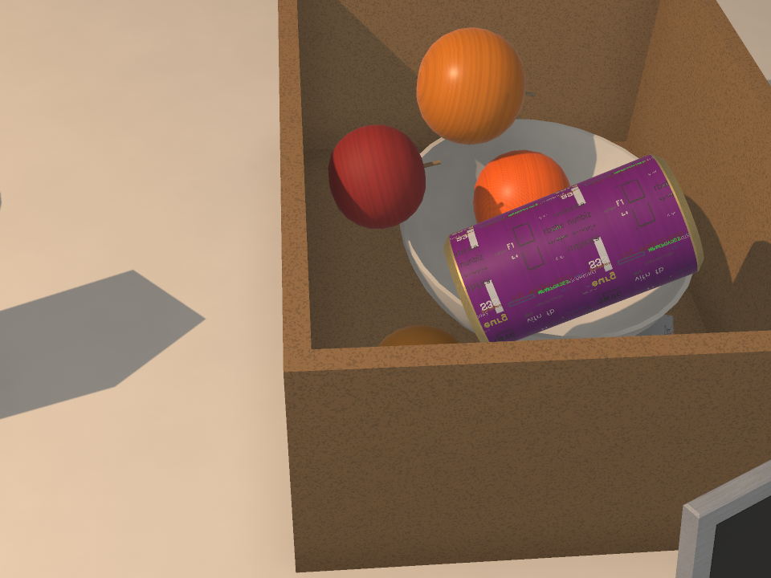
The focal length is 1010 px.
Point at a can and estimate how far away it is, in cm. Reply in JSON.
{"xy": [574, 251], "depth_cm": 50.5}
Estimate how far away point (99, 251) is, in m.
0.746
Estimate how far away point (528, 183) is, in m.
0.639
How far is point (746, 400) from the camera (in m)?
0.487
